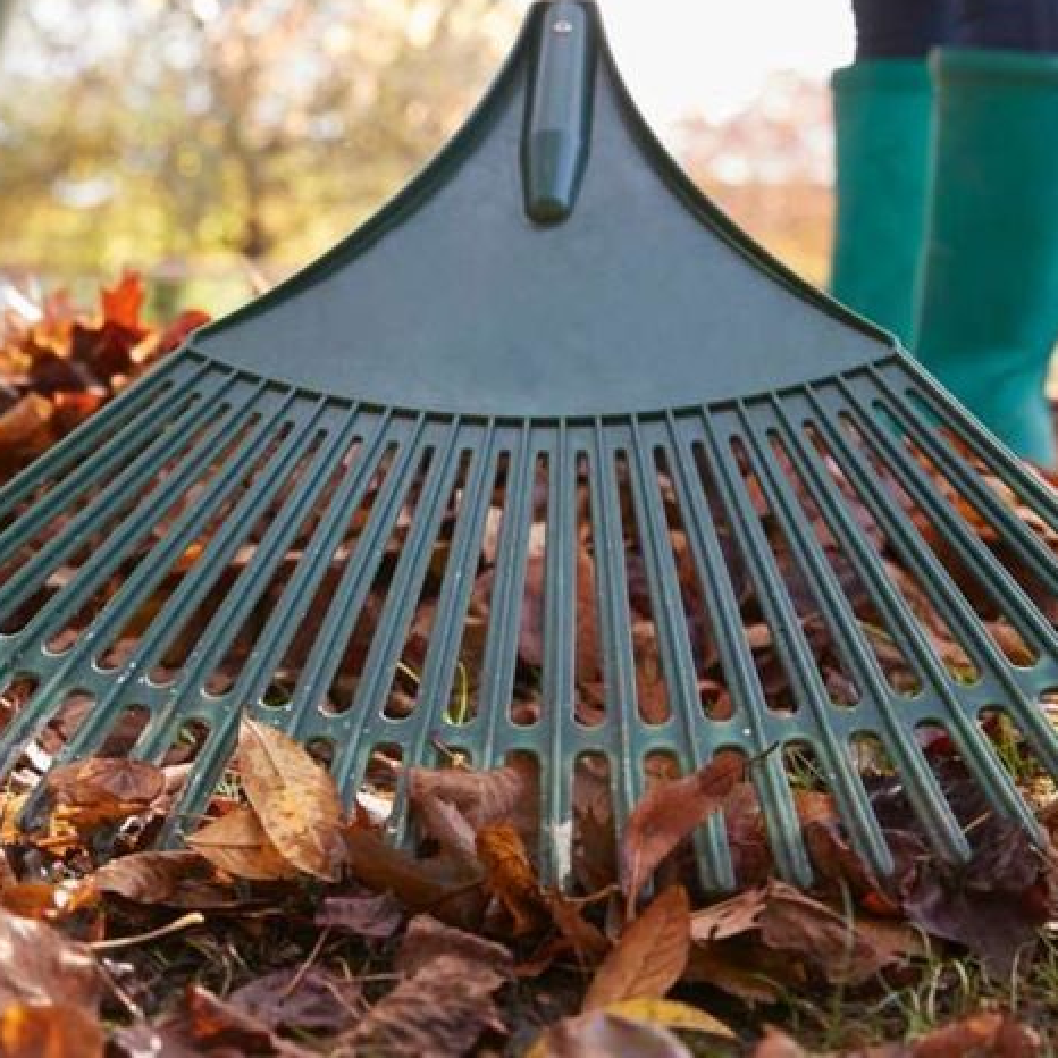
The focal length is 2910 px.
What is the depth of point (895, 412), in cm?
206.6
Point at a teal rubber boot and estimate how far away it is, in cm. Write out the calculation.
Position in the image: (1009, 232)
Edge pixels: (995, 432), (1018, 55)
Span in the image = sqrt((1018 - 995)^2 + (432 - 55)^2) = 378 px
True span: about 33.5 cm
Distance = focal length * true span / span in the image = 2910 * 33.5 / 378 = 257.9 cm
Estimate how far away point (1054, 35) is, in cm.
253.5
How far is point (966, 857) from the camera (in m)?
1.90
